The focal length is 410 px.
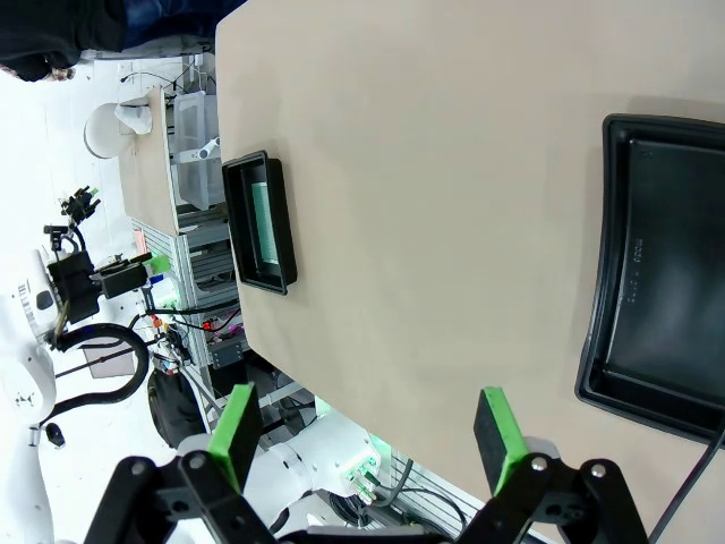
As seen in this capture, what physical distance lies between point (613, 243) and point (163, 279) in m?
1.725

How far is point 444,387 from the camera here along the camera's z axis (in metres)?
0.393

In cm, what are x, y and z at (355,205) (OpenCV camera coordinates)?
(-0.7, -8.1, 42.2)

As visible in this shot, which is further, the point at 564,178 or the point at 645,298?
the point at 564,178

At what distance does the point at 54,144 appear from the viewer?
85.39 inches

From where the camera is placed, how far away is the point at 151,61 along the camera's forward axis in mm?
2478

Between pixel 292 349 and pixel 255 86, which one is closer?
pixel 255 86

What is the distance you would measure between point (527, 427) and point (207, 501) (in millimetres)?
319

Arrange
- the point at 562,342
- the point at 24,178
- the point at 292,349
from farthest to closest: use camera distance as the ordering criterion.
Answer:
the point at 24,178, the point at 292,349, the point at 562,342

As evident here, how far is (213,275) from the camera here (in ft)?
7.126

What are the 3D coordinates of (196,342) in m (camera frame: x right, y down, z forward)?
(-0.721, 0.261, 1.652)

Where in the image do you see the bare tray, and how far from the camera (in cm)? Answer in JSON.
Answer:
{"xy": [664, 306], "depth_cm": 21.5}

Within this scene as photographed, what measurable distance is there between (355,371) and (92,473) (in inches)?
129.19

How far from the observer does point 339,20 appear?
362 millimetres

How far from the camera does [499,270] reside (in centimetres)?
31.4

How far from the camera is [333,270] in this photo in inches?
18.90

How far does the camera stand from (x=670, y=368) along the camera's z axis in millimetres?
218

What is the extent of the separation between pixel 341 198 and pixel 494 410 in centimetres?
35.2
